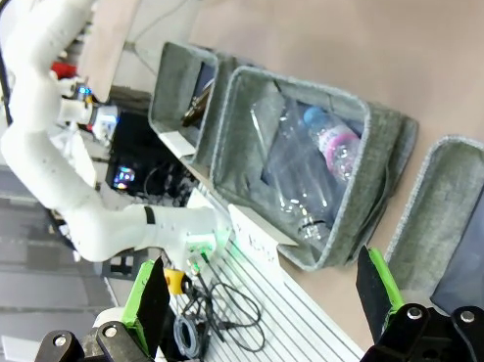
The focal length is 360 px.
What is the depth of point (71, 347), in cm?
9.0
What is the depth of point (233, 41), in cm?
79.1
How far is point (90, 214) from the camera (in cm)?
78.3
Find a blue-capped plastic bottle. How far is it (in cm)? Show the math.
Position in the image: (332, 136)
Edges: (319, 149), (352, 131)
Apparent size = √((352 − 319)² + (149 − 131)²) = 38 px
Real size ≈ 5.0 cm
Depth = focal length × real size / apparent size = 360 × 5.0 / 38 = 47.4 cm
